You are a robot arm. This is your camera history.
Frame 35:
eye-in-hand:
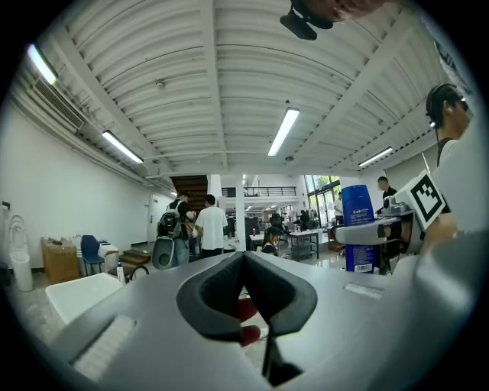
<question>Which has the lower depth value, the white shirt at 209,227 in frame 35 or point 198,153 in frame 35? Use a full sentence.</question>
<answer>Between the white shirt at 209,227 in frame 35 and point 198,153 in frame 35, the one more in the foreground is the white shirt at 209,227 in frame 35.</answer>
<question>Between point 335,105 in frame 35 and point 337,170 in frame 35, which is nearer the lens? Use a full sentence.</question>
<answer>Of point 337,170 in frame 35 and point 335,105 in frame 35, the one in front from the camera's view is point 335,105 in frame 35.</answer>
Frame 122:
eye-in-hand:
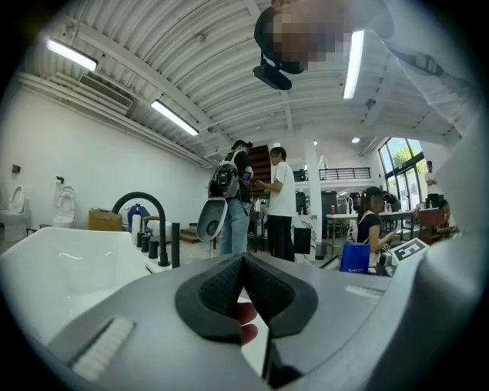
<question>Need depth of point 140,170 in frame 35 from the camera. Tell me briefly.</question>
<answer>Measured from the camera, point 140,170 in frame 35 is 305cm away.</answer>
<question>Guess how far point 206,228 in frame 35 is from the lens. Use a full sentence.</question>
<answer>In camera coordinates, point 206,228 in frame 35 has a depth of 175cm.</answer>
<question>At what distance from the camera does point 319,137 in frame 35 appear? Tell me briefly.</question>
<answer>The camera is separated from point 319,137 in frame 35 by 197cm.</answer>
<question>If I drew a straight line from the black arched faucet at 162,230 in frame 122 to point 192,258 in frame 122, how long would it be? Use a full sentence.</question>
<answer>The straight-line distance between the black arched faucet at 162,230 in frame 122 and point 192,258 in frame 122 is 181cm.</answer>
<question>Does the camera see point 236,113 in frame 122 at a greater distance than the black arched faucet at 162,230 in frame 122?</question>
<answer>Yes.</answer>
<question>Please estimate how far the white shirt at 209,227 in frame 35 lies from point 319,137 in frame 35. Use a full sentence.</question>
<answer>The Euclidean distance from the white shirt at 209,227 in frame 35 to point 319,137 in frame 35 measures 271cm.</answer>
